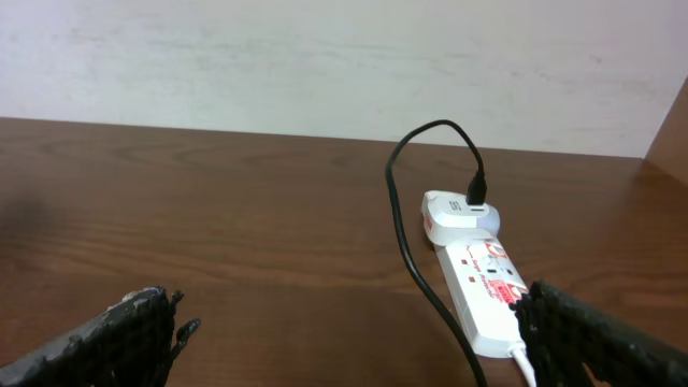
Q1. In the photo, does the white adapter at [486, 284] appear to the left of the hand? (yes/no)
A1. No.

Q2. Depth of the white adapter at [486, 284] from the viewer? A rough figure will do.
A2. It's roughly 31 cm from the lens.

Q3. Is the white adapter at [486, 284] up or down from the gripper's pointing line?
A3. Shift down.

